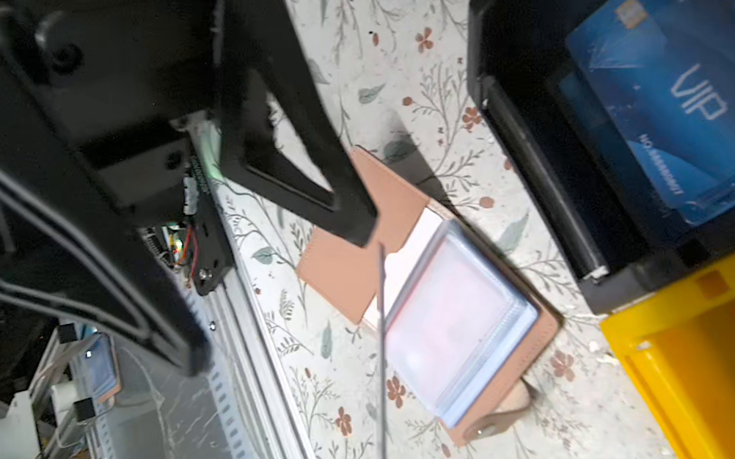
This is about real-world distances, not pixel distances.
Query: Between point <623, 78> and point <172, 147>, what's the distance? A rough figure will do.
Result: Approx. 181 millimetres
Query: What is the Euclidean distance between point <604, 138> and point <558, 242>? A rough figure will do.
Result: Approx. 51 millimetres
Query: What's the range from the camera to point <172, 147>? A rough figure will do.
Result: Approx. 169 millimetres
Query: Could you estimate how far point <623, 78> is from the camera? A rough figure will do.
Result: Approx. 203 millimetres
